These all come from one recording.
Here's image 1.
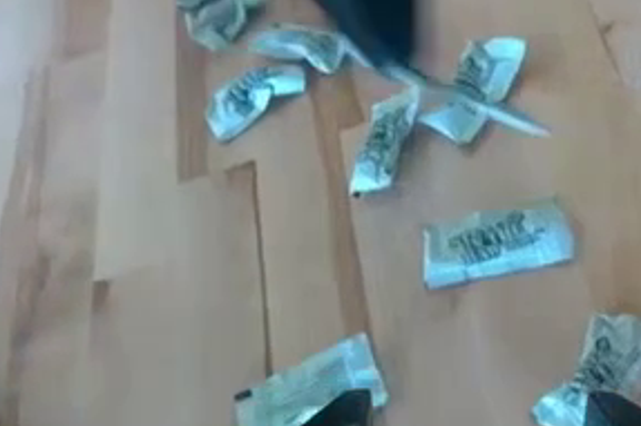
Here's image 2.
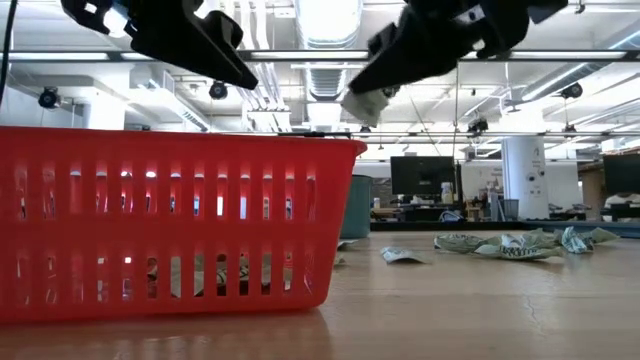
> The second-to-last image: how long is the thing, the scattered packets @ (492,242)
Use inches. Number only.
2.4
